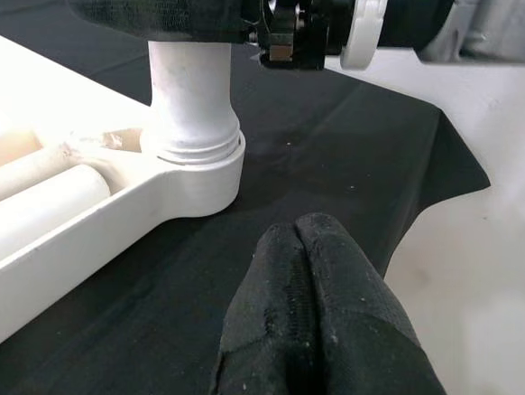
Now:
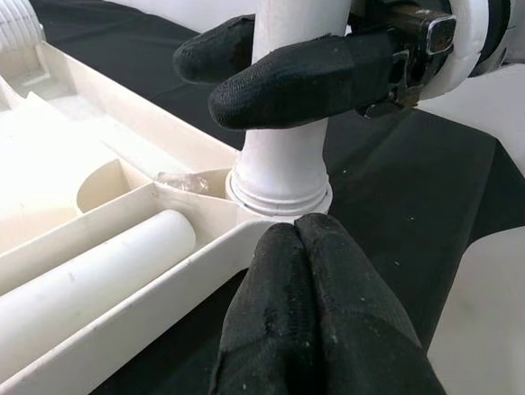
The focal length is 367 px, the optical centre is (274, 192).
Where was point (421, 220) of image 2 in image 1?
[363, 187]
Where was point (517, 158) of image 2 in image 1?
[460, 127]
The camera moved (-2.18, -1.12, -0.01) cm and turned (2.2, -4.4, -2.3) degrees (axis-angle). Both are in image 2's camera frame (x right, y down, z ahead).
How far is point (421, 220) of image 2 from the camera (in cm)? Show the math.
Match in image 1: (363, 187)
Lens distortion: small
With the camera's turn undone = (363, 187) rotated by (-2.2, 4.4, 2.3) degrees = (393, 205)
Parallax in x = 393 − 421 = -28 px
Pixels from centre = 393 − 274 = 119 px
Depth = (focal length × move right − pixels from centre × move ahead) / parallax = (367 × (-2.18) − 119 × (-0.01)) / (-28) = (-800.06 − (-1.19)) / (-28) = -798.87 / (-28) = 28.5 cm
